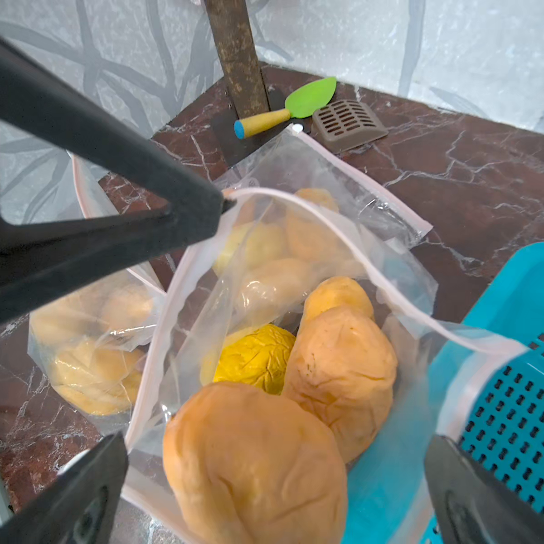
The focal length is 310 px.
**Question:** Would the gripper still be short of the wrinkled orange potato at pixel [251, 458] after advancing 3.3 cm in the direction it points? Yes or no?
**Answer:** No

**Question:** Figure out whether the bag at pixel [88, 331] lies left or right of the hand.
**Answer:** Left

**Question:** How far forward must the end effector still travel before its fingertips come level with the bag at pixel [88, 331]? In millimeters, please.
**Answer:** Approximately 144 mm

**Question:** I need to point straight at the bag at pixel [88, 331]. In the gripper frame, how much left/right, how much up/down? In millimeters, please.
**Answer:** Left: 156 mm, down: 66 mm

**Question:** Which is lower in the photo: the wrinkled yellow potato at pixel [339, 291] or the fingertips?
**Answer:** The fingertips

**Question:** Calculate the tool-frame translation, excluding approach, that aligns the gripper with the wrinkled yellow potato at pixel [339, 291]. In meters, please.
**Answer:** Right: 0.047 m, down: 0.024 m

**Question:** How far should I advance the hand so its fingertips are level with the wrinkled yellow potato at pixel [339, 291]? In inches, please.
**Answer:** Approximately 5.4 in

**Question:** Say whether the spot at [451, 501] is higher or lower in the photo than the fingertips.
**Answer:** Lower

